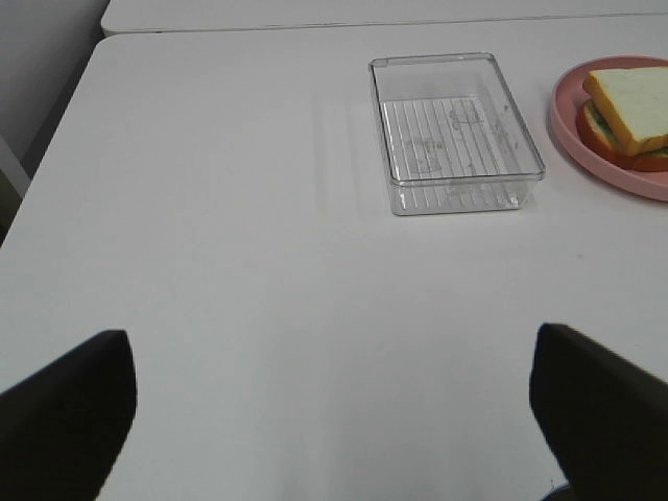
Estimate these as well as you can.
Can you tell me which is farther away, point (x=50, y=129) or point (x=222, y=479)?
Point (x=50, y=129), it's more distant.
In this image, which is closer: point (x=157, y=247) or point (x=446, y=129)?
It looks like point (x=157, y=247) is nearer.
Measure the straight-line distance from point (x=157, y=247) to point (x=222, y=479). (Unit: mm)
~205 millimetres
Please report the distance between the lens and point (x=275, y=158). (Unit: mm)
Looks like 525 millimetres.
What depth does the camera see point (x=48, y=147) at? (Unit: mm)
Somewhere near 538 millimetres.
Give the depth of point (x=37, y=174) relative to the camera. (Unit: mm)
I'd say 512 millimetres.
